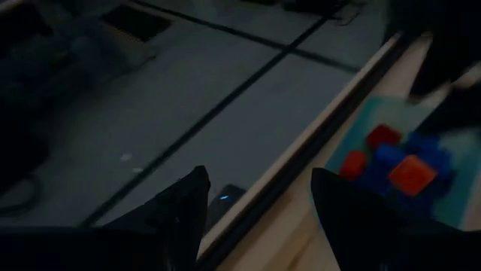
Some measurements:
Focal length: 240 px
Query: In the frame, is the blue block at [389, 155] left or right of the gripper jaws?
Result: Right
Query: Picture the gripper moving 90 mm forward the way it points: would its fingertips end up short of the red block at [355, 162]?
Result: Yep
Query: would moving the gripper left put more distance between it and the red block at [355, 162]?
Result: Yep
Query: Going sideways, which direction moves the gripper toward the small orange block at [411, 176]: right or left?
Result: Right
